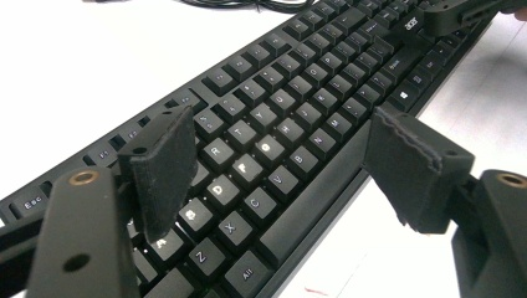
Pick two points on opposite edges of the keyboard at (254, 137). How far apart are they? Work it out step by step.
True size: about 12.9 cm
Edges: (210, 68), (317, 236)
Apparent size = sqrt((317 - 210)^2 + (236 - 68)^2) = 199 px
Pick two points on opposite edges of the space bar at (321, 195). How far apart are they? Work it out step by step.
True size: about 1.6 cm
Edges: (310, 185), (331, 204)
Apparent size = sqrt((331 - 310)^2 + (204 - 185)^2) = 28 px
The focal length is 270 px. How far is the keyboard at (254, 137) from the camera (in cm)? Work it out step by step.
Distance from the camera = focal length * true size / apparent size = 270 * 12.9 / 199 = 17.5 cm
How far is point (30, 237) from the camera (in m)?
0.065
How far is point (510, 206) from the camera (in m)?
0.061
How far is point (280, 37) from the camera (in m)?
0.208
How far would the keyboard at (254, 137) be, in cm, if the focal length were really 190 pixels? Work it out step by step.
Distance from the camera = focal length * true size / apparent size = 190 * 12.9 / 199 = 12.3 cm
